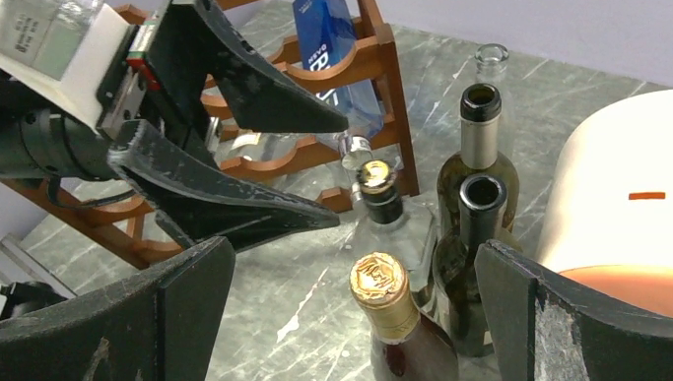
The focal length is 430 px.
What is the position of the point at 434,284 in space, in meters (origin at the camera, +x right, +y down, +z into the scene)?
(0.084, 0.080, 0.359)

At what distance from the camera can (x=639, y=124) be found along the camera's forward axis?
31.6cm

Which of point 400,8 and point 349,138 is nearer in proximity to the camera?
point 349,138

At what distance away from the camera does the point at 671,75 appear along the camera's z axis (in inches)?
23.42

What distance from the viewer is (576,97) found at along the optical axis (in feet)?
2.078

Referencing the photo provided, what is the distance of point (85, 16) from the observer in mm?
158

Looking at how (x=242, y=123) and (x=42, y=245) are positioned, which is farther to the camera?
(x=42, y=245)

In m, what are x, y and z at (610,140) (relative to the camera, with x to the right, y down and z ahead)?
(0.222, -0.041, 0.329)

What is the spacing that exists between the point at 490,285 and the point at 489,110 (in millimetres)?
196

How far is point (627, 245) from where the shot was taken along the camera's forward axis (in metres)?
0.266

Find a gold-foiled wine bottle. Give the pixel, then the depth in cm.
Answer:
[390,306], 20.8 cm

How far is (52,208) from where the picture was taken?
518mm

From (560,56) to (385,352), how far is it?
623 millimetres

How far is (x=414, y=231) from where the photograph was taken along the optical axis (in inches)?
13.50

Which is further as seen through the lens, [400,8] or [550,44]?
[400,8]

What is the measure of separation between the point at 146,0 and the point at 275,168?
1.631 ft

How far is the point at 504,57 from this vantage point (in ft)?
1.185

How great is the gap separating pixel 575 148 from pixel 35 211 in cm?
85.0
